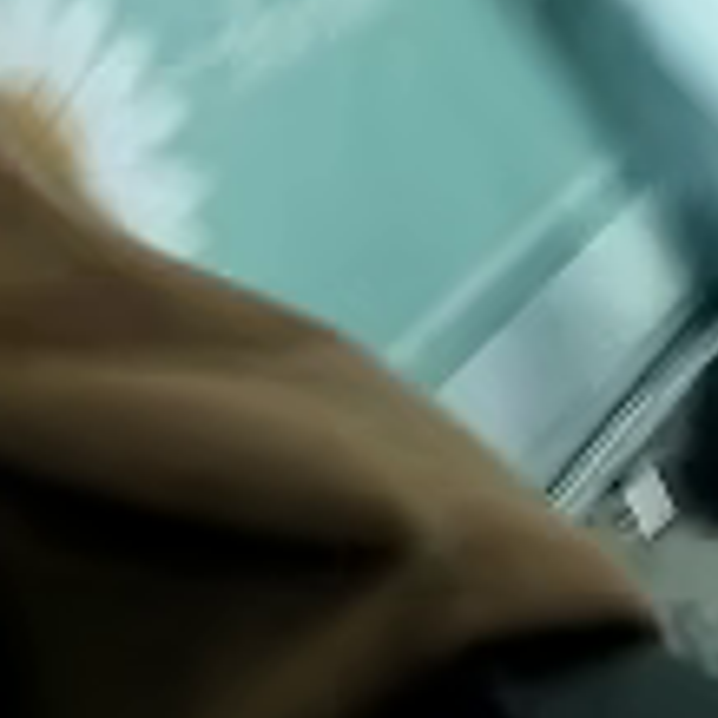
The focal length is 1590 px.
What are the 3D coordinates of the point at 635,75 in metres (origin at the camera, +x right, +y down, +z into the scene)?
(0.106, -0.109, 0.621)

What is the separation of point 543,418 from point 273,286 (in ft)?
0.430

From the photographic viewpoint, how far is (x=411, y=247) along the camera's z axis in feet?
1.681

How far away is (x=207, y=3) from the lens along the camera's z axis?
0.467 m

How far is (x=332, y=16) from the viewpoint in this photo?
0.510 m

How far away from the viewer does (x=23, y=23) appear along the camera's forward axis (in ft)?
1.346

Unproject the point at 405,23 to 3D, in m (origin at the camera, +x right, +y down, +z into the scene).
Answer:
(0.016, -0.114, 0.538)

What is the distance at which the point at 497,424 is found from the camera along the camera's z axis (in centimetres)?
52.9

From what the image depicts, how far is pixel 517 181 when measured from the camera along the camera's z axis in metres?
0.565

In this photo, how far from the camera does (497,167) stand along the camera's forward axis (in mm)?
558

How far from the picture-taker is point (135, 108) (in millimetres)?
433

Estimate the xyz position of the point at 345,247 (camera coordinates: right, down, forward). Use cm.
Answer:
(-0.4, -3.4, 48.7)

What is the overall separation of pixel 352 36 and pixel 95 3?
0.358 ft

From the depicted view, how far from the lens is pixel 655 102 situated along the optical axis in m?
0.626

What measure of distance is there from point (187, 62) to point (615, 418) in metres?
0.221

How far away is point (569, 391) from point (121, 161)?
20.6 cm

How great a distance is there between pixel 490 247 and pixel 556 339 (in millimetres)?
44

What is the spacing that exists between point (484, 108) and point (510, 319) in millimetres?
76
